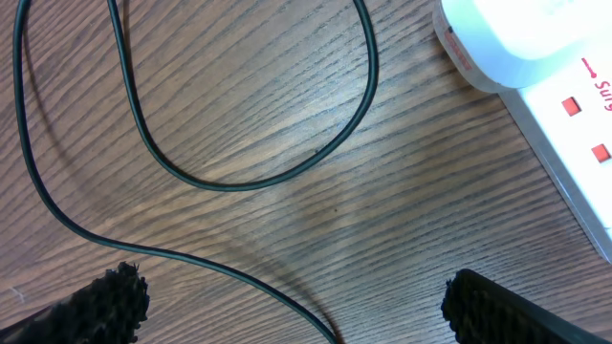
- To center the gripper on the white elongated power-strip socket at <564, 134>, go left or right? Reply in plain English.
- Relative to the end effector, the white elongated power-strip socket at <564, 134> falls on the right.
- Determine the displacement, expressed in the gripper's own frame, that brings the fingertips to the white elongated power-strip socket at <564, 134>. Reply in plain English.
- The hand-frame displacement from the fingertips to the white elongated power-strip socket at <564, 134> is 10.7 centimeters to the right, 3.2 centimeters up and 4.9 centimeters forward.
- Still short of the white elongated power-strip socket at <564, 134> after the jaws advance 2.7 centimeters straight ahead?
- yep
